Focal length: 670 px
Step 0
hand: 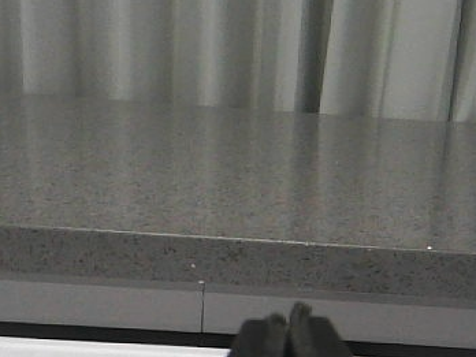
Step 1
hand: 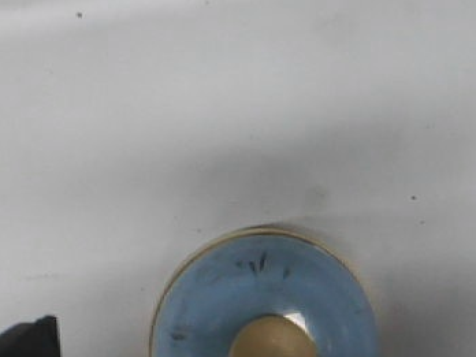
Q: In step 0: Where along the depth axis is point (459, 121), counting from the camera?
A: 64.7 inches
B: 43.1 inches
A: B
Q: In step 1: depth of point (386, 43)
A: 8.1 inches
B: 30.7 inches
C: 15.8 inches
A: A
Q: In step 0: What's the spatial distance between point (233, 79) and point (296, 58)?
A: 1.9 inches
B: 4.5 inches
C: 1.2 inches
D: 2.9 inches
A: B
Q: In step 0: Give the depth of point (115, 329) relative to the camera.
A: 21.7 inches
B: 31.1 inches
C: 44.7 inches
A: A
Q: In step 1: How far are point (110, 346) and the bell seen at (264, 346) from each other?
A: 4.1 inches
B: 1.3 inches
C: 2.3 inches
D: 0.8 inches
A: C
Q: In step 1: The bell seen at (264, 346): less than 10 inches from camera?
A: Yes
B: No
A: A
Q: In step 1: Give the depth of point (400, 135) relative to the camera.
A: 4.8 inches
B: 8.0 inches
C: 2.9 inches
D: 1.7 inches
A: B
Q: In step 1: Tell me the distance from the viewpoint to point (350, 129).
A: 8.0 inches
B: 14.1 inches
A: A
